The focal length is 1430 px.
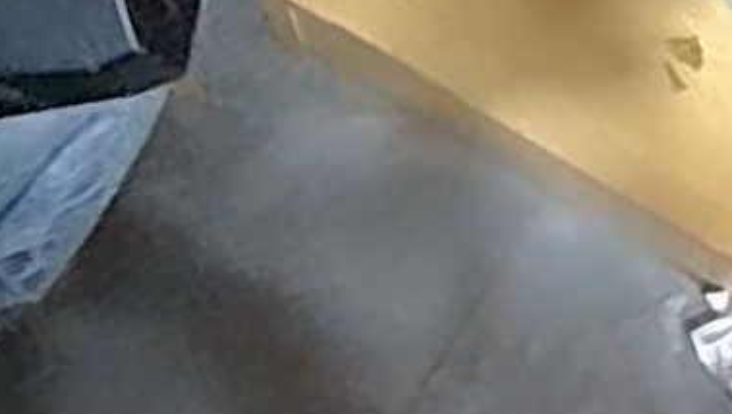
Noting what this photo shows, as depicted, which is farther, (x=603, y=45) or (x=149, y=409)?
(x=149, y=409)

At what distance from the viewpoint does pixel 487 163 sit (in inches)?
29.54

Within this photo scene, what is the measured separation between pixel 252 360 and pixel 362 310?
61 millimetres

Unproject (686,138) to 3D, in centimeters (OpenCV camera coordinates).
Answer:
(14.8, -3.1, 65.1)

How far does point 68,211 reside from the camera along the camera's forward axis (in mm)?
415

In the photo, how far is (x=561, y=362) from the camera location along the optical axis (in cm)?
73.6

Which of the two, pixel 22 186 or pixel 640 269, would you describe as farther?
pixel 640 269

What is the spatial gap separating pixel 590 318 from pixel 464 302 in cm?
6.6

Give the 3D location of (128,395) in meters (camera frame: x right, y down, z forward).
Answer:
(-0.118, 0.093, 0.727)

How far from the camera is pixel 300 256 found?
0.746m

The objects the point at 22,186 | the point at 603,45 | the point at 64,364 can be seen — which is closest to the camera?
the point at 22,186

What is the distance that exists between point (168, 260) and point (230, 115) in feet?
0.270

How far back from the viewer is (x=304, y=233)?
0.748m

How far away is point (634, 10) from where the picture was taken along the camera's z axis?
65.8cm

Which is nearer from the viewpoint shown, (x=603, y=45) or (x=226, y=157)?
(x=603, y=45)

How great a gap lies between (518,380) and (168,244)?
0.193 metres

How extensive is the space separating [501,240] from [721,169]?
0.455ft

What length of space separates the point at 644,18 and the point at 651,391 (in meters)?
0.197

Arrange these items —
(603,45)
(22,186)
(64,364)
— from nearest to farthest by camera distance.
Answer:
(22,186)
(603,45)
(64,364)

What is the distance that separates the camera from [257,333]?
0.740 meters

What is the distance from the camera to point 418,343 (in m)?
0.741

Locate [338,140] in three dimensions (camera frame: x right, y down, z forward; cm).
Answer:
(-1.4, -3.5, 75.6)

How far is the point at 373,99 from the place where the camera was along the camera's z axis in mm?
758
